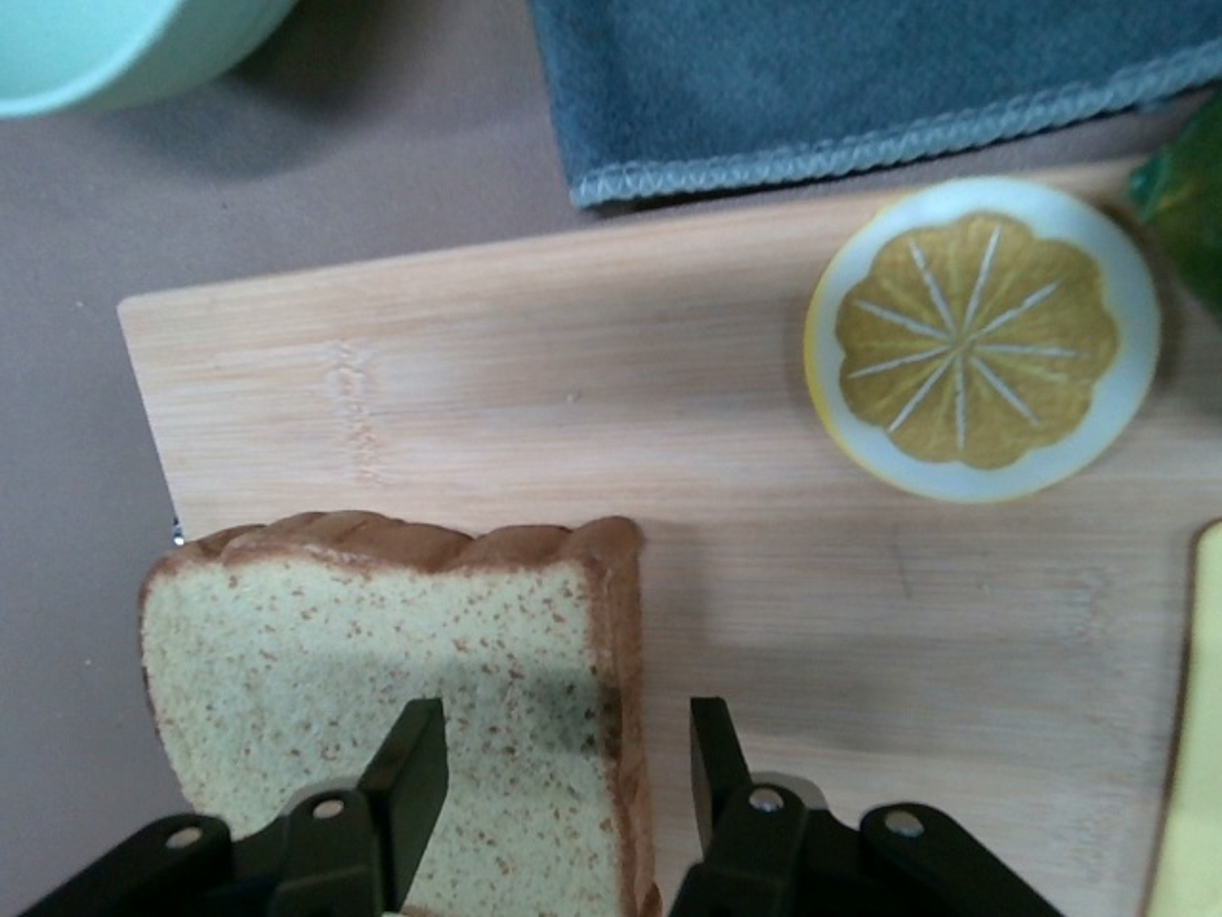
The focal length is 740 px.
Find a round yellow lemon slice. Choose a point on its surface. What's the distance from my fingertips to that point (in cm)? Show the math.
Where the fingertips would meet: pixel (566, 730), depth ≈ 16.4 cm
Round yellow lemon slice: pixel (982, 325), depth ≈ 13.1 cm
Ahead = object depth - fingertip depth = 13.1 - 16.4 = -3.3 cm
Right of the fingertips ≈ 7.6 cm
Down from the fingertips ≈ -8.4 cm
Total distance = √(ahead² + right² + down²) = √((-3.3)² + 7.6² + (-8.4)²) = 11.8 cm
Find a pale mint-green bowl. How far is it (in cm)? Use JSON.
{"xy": [69, 52], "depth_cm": 15.5}
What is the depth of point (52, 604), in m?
0.253
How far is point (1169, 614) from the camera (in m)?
0.138
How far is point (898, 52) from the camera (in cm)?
13.3
